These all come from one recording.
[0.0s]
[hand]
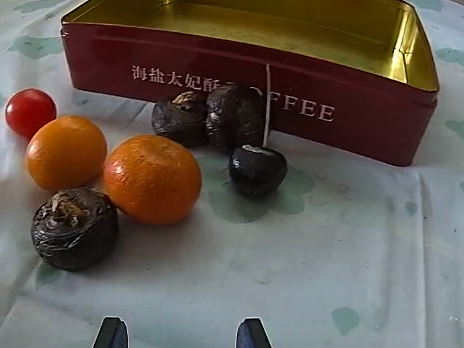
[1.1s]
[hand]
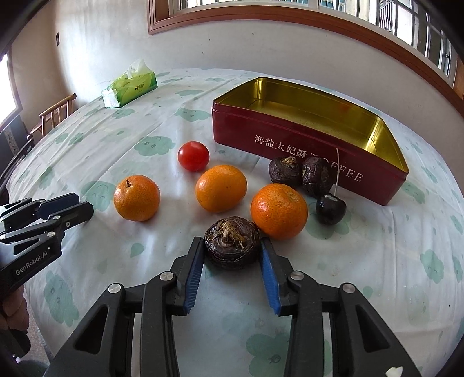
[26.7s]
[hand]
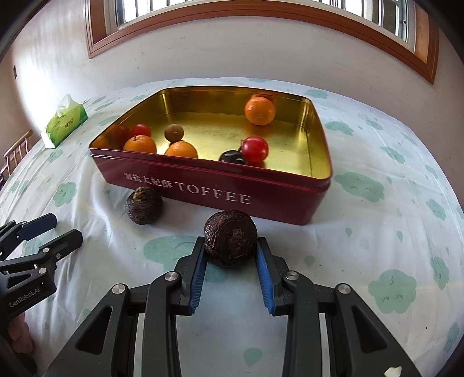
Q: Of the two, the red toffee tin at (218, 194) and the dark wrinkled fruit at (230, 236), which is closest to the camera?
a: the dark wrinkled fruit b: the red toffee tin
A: a
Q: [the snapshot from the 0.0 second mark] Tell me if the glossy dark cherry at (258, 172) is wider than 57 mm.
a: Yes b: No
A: b
